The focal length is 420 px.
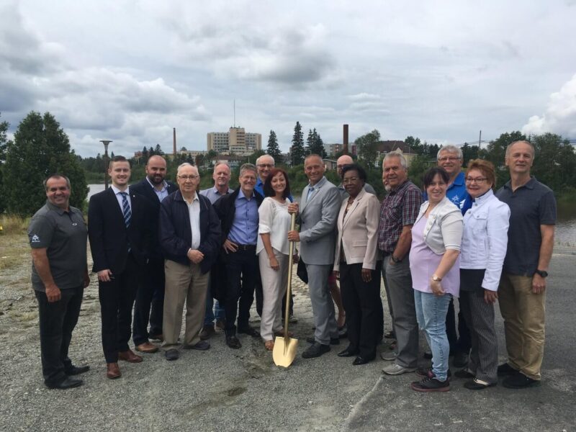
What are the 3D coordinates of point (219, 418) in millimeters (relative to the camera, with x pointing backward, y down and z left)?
(-3271, 1565, 531)

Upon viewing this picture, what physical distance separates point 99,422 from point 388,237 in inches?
113

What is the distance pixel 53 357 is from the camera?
3.80 metres

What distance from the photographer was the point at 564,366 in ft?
13.5

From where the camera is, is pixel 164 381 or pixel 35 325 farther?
pixel 35 325

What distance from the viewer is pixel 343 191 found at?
4.86 meters

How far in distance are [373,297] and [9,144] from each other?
2167 cm

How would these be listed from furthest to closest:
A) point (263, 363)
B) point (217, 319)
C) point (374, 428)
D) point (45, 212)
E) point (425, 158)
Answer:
point (425, 158) → point (217, 319) → point (263, 363) → point (45, 212) → point (374, 428)

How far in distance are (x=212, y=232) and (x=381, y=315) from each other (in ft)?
6.85

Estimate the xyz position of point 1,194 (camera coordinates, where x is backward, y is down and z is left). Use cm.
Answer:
(-2086, -105, 1409)

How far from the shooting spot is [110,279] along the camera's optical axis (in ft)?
13.3

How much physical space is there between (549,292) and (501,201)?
472 centimetres

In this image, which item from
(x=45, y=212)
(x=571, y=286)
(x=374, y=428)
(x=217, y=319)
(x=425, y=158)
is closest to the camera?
(x=374, y=428)

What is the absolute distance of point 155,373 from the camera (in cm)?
416

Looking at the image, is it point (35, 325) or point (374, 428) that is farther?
point (35, 325)

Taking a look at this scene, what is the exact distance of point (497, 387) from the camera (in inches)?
144

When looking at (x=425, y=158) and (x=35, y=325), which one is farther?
(x=425, y=158)

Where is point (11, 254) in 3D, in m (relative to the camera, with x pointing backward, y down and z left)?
(-11.51, 1.05, 7.52)

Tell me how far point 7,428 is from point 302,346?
2.84 meters

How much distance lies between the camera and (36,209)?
20.1 meters

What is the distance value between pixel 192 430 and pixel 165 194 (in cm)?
284

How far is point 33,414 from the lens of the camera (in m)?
3.38

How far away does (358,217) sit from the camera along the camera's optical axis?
13.8 ft
